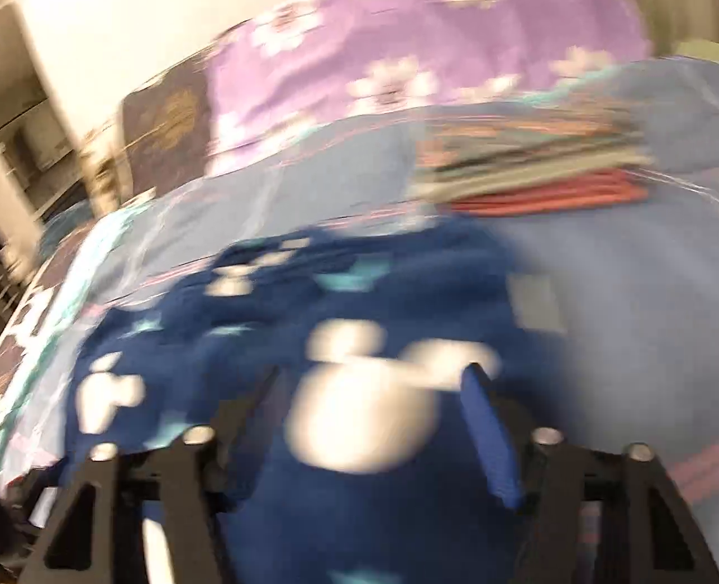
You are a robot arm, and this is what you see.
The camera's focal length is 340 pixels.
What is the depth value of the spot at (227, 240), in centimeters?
56.5 centimeters from the camera.
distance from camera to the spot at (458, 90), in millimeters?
I'd say 780 millimeters.
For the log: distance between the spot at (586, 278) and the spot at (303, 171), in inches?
21.6 inches or so.
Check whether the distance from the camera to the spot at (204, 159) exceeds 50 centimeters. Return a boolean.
true
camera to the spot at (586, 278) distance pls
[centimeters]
Looks like 20.9 centimeters.
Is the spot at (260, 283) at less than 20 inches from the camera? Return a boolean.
true
